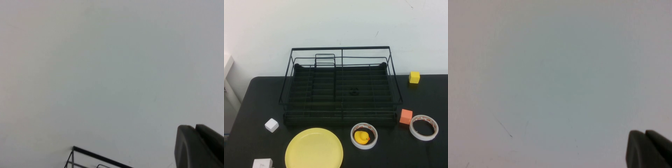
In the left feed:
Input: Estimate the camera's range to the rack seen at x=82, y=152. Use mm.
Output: About 703 mm from the camera.
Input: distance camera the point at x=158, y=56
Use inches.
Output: The camera is 24.6 in from the point at x=158, y=56.
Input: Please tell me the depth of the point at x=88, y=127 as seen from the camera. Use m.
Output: Looks like 0.678 m.
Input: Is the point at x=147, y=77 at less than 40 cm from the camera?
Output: no
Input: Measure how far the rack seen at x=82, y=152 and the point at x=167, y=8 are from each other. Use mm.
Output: Straight line: 512 mm.
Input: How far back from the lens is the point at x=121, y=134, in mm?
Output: The depth is 706 mm.
